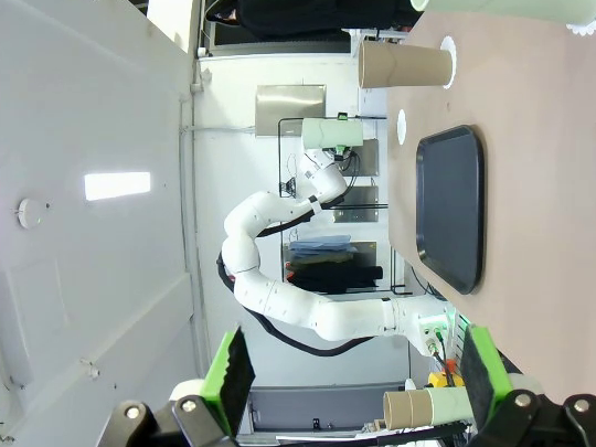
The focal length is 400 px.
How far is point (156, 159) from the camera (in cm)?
328.1
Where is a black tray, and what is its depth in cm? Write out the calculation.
Position in the image: (449, 157)
Endpoints: (450, 130), (450, 284)
Size in pixels = 284 - 130 = 154 px
True size ~ 26.2 cm
Distance from the camera = focal length * true size / size in pixels = 400 * 26.2 / 154 = 68.1 cm
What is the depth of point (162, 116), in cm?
339.0
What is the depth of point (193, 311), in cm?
415.1
